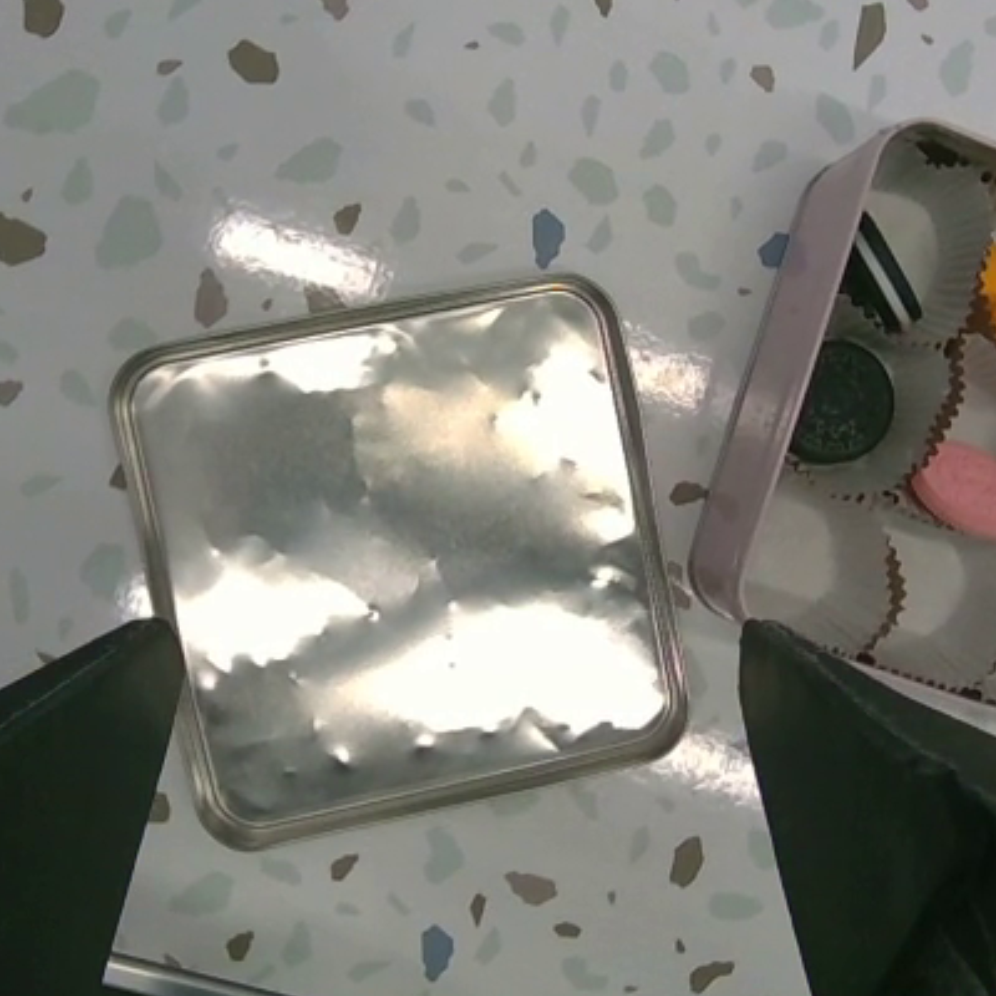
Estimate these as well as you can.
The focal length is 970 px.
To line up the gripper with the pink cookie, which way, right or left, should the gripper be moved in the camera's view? Right.
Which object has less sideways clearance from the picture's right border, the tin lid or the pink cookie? The pink cookie.
